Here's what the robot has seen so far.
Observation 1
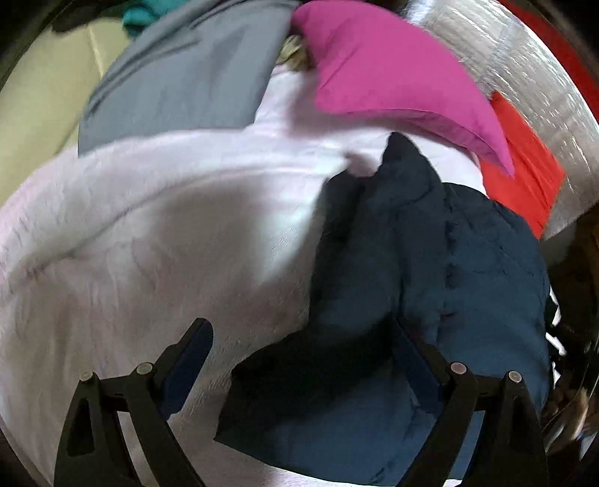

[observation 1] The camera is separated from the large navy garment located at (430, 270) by 12.7 centimeters.
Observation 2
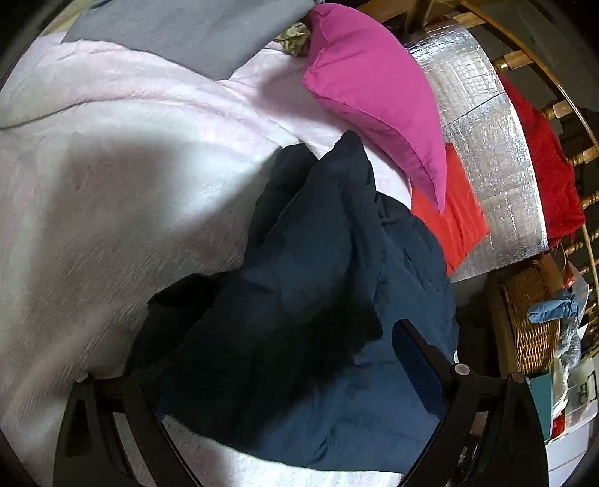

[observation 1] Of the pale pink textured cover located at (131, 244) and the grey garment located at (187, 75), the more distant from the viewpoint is the grey garment.
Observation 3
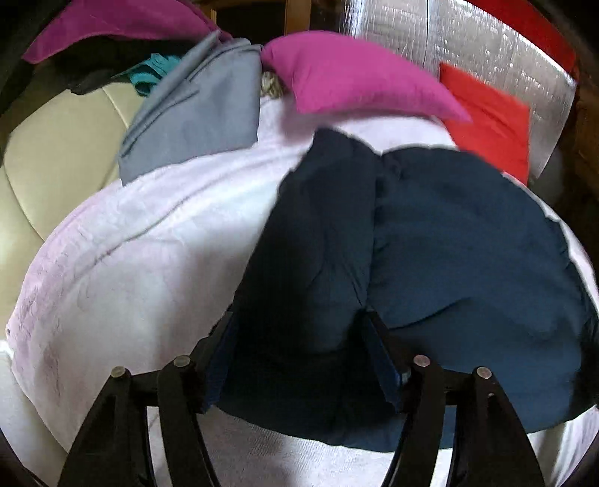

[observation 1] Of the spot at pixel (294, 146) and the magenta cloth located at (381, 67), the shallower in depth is the magenta cloth located at (381, 67).
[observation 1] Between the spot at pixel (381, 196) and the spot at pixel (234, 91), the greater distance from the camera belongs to the spot at pixel (234, 91).
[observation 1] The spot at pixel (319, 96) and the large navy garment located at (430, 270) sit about 17.5 centimeters from each other.
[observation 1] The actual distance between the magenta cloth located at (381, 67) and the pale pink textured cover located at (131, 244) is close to 27.8 centimeters.
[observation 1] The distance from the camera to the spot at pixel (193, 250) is 15.9 centimeters.
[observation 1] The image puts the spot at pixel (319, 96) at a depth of 17.4 centimeters.
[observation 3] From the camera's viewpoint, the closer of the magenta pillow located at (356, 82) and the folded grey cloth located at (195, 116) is the magenta pillow.
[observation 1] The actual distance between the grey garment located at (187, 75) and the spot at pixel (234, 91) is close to 7.1 centimeters.
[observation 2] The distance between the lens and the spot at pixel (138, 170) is 11.3 centimeters.
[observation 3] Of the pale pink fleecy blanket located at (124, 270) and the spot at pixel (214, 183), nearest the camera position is the pale pink fleecy blanket located at (124, 270).
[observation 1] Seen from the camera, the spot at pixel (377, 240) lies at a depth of 13.3 centimeters.
